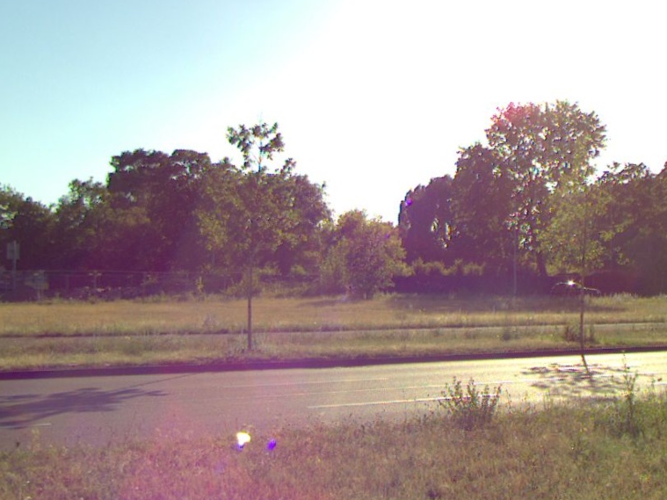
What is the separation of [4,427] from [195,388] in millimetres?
4025

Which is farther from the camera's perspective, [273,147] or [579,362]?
[273,147]

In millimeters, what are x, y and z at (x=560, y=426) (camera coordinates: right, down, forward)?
(1831, 1371, 6897)

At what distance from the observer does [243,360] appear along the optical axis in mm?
16936

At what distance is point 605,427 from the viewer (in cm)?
695

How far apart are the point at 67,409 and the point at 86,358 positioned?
5.73 metres

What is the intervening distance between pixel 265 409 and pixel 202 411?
75 centimetres

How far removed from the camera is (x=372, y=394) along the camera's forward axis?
1174cm

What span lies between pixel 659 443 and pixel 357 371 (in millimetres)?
9501

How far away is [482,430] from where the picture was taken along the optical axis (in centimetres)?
683

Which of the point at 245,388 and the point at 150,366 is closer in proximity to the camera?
the point at 245,388

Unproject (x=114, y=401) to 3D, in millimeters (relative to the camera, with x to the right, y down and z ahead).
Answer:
(-2837, 1898, 11323)

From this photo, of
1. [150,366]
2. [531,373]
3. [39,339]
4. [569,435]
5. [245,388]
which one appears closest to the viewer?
[569,435]

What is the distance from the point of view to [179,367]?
1629 centimetres

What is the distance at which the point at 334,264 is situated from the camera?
233 feet

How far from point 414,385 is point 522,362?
491 centimetres

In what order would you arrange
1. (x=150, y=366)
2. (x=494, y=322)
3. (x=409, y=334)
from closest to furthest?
1. (x=150, y=366)
2. (x=409, y=334)
3. (x=494, y=322)

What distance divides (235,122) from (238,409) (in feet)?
30.0

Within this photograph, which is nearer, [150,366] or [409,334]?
[150,366]

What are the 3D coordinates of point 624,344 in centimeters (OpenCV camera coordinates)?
(731, 227, 2143)

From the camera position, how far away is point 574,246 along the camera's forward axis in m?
23.0

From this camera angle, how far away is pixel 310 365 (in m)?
17.2

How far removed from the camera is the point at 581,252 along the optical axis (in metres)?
23.5
